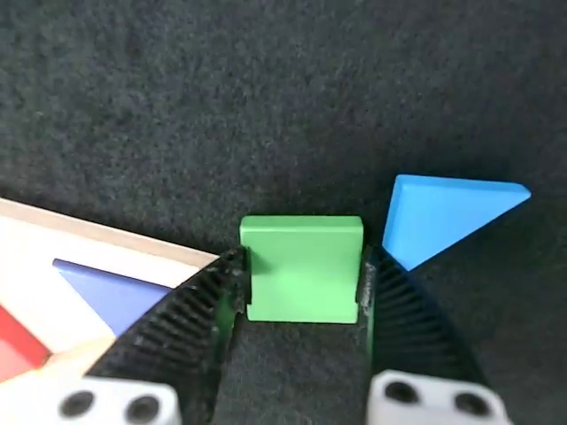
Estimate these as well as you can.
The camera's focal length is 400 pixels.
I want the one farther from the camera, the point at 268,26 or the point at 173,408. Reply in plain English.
Between the point at 268,26 and the point at 173,408, the object deeper in the scene is the point at 268,26.
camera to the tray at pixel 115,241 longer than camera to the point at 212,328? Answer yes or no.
Yes
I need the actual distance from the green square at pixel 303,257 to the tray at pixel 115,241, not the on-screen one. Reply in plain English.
The straight-line distance between the green square at pixel 303,257 and the tray at pixel 115,241 is 0.056 metres.
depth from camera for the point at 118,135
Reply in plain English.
The point at 118,135 lies at roughly 0.112 metres from the camera.
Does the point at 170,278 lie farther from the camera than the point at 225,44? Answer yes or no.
Yes
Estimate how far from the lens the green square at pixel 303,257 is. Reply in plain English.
The depth at the green square at pixel 303,257 is 0.118 metres.
